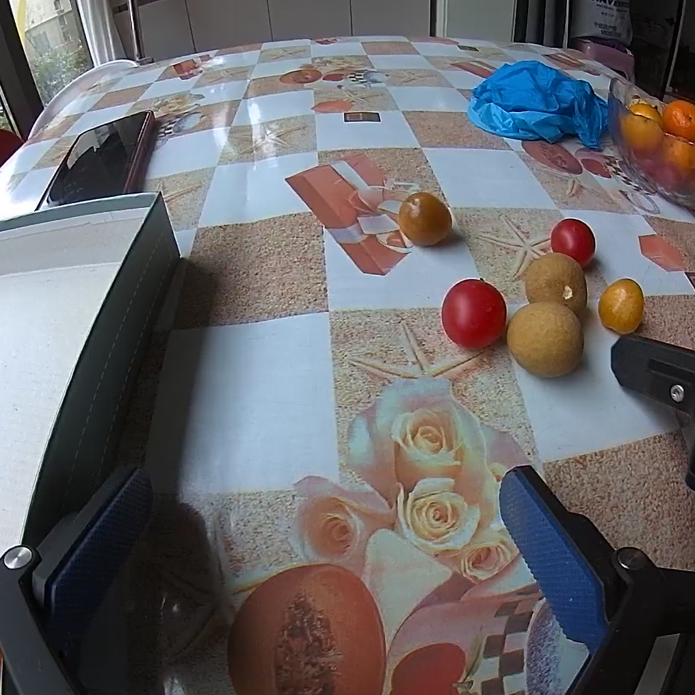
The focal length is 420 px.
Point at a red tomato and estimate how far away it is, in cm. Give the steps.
Position in the image: (475, 314)
Edges: (473, 279), (473, 349)
Apparent span = 349 - 279 = 70 px
Real span ≈ 2.4 cm
Distance from the camera = focal length * real span / apparent span = 420 * 2.4 / 70 = 14.4 cm
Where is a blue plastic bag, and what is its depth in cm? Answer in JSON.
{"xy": [528, 100], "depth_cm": 23.8}
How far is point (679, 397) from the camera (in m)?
0.094
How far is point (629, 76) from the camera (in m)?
1.103
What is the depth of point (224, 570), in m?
0.103
